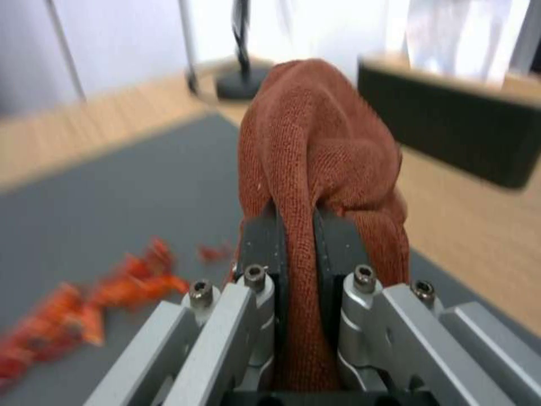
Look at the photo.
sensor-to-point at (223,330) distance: 0.069 m
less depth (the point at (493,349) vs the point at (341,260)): the point at (493,349)
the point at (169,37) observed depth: 1.049 m
